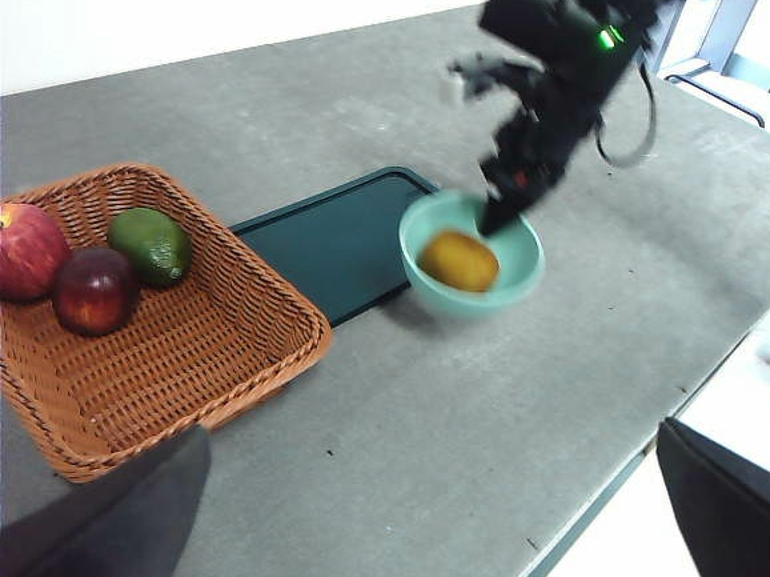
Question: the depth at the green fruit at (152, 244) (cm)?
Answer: 49.4 cm

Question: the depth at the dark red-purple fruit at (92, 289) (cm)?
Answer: 44.9 cm

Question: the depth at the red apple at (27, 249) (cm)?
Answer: 45.6 cm

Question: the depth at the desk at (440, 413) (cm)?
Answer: 48.9 cm

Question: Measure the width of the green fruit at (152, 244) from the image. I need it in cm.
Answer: 4.8 cm

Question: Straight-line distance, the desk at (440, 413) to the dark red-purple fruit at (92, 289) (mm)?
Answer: 279 mm

